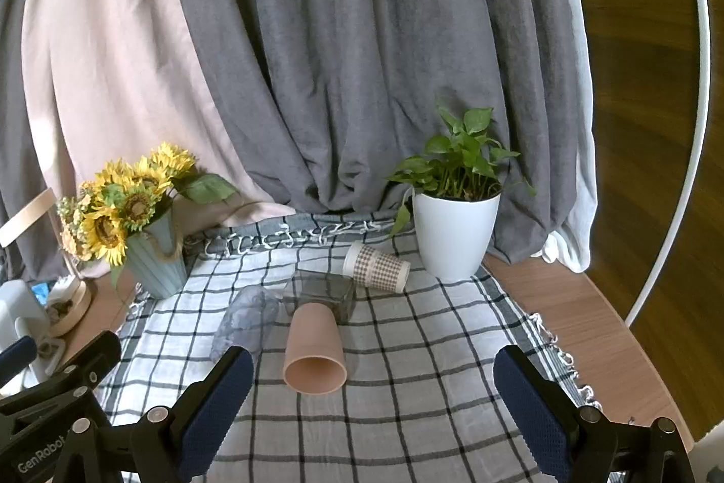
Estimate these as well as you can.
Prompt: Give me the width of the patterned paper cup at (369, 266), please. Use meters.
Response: 0.06 meters

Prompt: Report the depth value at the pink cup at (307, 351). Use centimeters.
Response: 33 centimeters

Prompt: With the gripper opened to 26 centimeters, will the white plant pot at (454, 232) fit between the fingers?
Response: yes

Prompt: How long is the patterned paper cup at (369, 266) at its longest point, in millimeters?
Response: 98 millimeters

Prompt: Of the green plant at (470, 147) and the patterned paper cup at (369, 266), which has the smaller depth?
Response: the green plant

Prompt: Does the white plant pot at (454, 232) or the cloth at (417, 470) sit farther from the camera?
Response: the white plant pot

